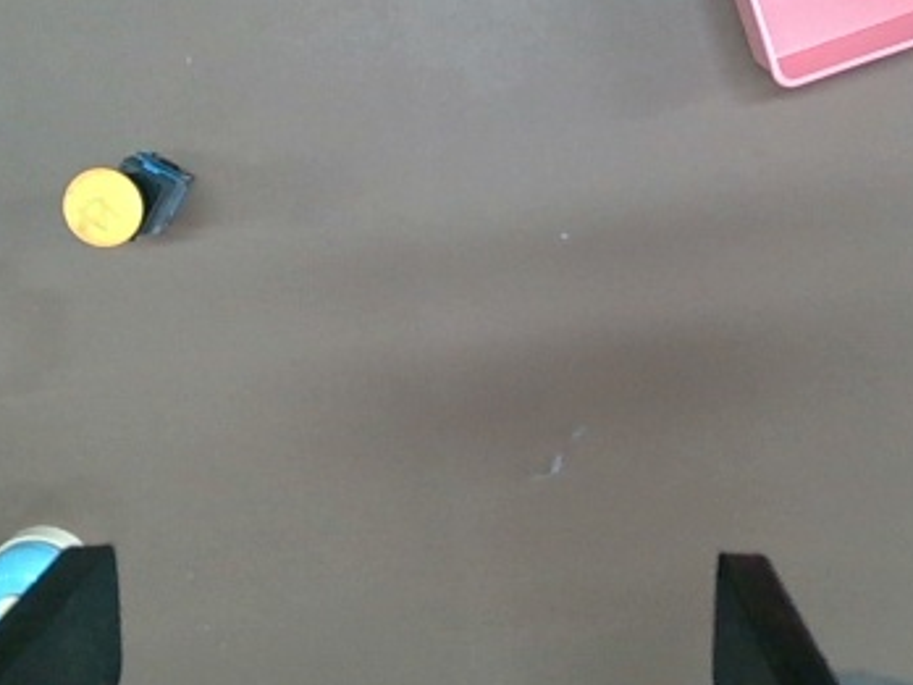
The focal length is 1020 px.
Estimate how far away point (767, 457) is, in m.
0.58
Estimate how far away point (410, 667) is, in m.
0.61
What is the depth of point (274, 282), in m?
0.58
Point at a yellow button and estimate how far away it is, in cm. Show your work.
Location: (101, 203)
Edges: (64, 207), (142, 207)
Span in the image = 142 - 64 = 78 px
Physical span ≈ 3.9 cm
Distance from the camera = focal length × physical span / span in the image = 1020 × 3.9 / 78 = 51.0 cm
